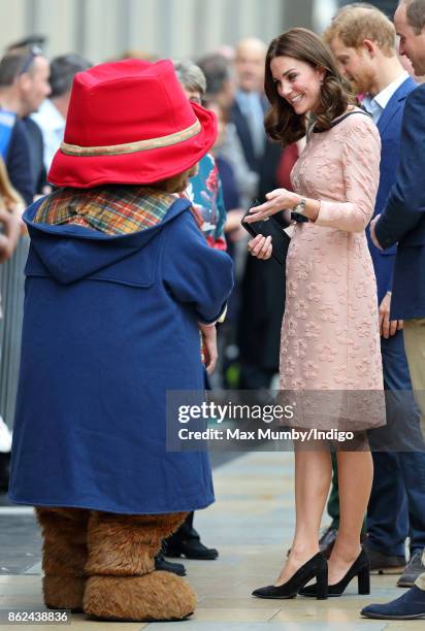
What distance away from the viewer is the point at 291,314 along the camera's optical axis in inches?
447

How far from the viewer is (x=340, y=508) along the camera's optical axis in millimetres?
11477

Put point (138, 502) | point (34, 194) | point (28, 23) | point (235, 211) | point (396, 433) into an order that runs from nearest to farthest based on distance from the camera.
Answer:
1. point (138, 502)
2. point (396, 433)
3. point (34, 194)
4. point (235, 211)
5. point (28, 23)

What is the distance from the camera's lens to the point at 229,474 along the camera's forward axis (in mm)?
18344

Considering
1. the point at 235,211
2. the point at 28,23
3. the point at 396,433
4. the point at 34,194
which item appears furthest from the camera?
the point at 28,23

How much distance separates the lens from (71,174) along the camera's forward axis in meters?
10.5

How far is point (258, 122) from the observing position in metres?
25.2

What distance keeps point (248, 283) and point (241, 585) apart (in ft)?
41.2

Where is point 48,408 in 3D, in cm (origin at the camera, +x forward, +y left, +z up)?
(1037, 52, -30)

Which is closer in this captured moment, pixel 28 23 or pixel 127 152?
pixel 127 152

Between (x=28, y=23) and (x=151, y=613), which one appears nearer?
(x=151, y=613)

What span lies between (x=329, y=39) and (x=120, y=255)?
260 cm

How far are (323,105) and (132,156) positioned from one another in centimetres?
118

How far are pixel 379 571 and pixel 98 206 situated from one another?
8.81 feet

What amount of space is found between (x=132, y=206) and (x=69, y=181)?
235 millimetres

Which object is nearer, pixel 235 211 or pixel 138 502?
pixel 138 502

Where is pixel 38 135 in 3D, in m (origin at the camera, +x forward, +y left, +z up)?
(18.11, 0.97, 1.00)

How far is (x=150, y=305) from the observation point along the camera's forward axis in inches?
410

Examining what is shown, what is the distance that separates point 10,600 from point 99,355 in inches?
49.3

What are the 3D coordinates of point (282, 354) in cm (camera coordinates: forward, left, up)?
(1145, -24, -14)

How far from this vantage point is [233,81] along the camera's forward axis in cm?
2414

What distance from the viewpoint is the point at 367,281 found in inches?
445

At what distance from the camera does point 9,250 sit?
51.5ft
